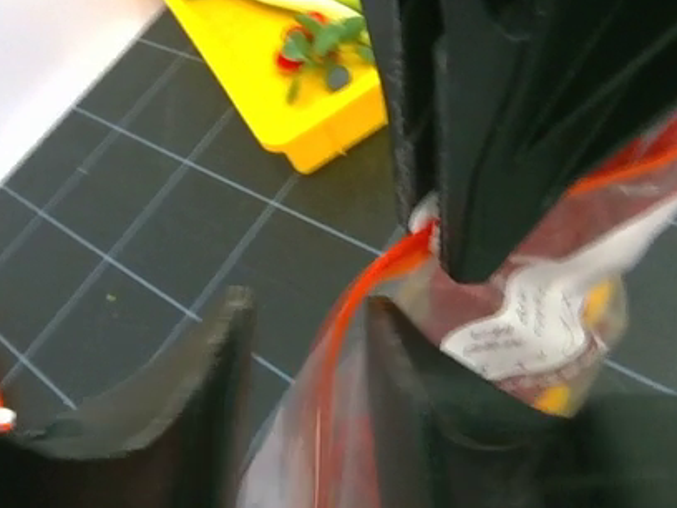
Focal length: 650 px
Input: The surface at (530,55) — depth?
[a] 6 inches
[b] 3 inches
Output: b
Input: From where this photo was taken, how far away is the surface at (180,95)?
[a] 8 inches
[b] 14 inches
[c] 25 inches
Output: c
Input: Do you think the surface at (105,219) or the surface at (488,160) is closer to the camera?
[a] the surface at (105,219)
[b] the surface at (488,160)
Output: b
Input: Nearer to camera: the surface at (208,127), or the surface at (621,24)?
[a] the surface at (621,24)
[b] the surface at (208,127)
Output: a
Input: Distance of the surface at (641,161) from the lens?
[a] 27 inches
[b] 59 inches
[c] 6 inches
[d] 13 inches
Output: c
